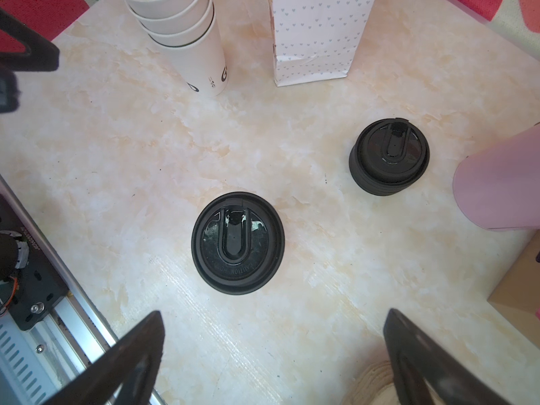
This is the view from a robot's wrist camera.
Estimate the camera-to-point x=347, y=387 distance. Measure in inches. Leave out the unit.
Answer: 11
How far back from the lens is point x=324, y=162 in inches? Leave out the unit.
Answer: 13
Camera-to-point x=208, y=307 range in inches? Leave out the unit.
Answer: 12
